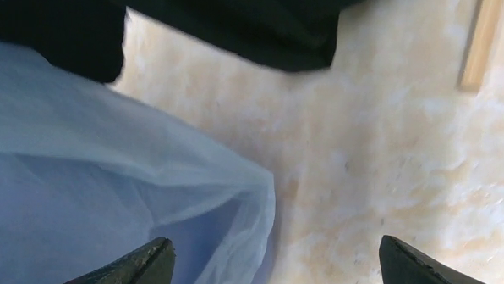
Is the lateral offset of the black garment at pixel (271, 24) from the gripper's approach axis more than 2 inches?

No

In terms of the image's left and right, which way does the black garment at pixel (271, 24) go to reach the slanting wooden rack at pixel (479, 46)?

Right

